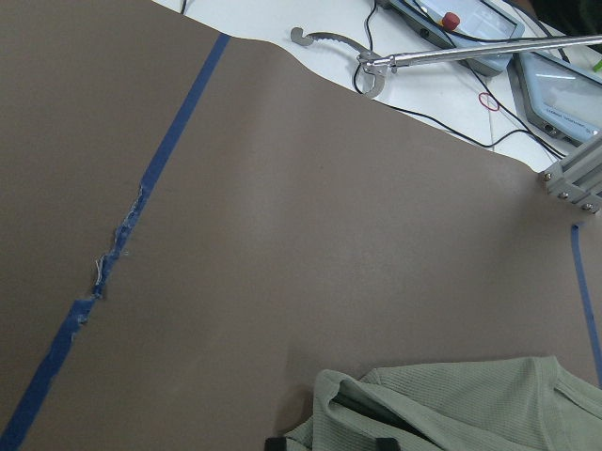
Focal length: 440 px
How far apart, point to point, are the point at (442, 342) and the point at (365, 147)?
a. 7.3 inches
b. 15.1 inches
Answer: a
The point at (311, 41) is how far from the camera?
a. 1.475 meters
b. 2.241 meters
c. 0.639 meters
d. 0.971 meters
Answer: c
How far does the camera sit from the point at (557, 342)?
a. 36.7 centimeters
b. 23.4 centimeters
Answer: a
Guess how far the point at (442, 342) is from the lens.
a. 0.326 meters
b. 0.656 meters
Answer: a
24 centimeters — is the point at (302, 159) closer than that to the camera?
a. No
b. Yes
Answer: a
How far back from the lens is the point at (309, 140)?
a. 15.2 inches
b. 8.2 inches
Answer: a
